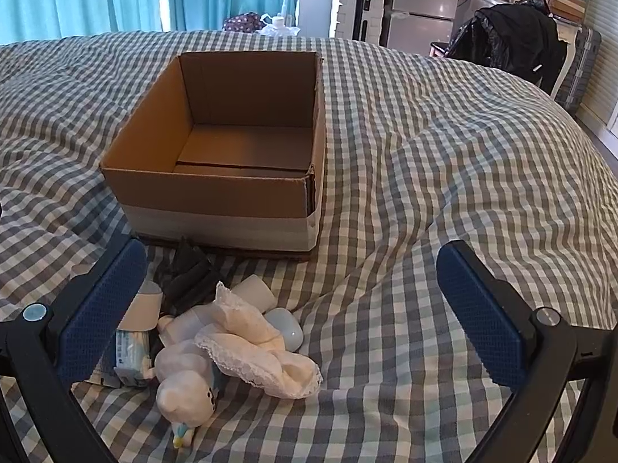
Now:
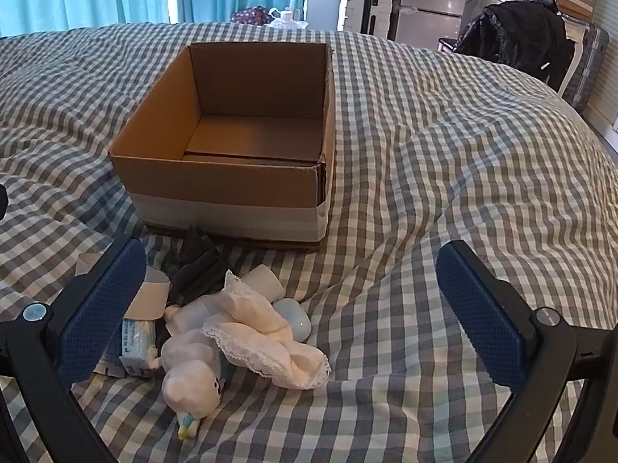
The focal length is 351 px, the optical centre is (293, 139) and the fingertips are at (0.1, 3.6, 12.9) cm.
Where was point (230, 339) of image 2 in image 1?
[222, 349]
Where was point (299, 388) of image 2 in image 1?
[291, 397]
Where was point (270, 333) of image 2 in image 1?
[261, 343]
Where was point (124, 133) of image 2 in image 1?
[116, 144]
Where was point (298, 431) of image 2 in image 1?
[291, 440]
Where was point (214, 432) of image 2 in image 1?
[208, 441]
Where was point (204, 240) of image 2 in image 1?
[195, 252]
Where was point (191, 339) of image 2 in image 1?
[184, 349]
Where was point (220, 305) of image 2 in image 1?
[212, 316]
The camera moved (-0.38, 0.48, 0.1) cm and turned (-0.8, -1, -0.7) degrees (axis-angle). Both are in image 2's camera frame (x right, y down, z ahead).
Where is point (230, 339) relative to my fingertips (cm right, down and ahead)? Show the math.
In image 1: (222, 349)
Lens distortion: too large to triangulate
Estimated depth ≈ 19.3 cm
Right of the camera ≈ -3.9 cm
Down from the camera ≈ 12.6 cm
Offset = (right, down, depth) - fingertips = (-3.9, 12.6, 19.3) - (0.1, 3.6, 12.9) = (-4.0, 9.0, 6.4) cm
Would the fingertips close on that exact spot? no
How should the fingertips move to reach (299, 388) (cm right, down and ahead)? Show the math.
In image 1: (291, 397)
Lens distortion: too large to triangulate
Estimated depth ≈ 17.1 cm
Right of the camera ≈ 0.4 cm
Down from the camera ≈ 14.9 cm
Offset = (right, down, depth) - fingertips = (0.4, 14.9, 17.1) - (0.1, 3.6, 12.9) = (0.3, 11.3, 4.2) cm
Would the fingertips close on that exact spot? no
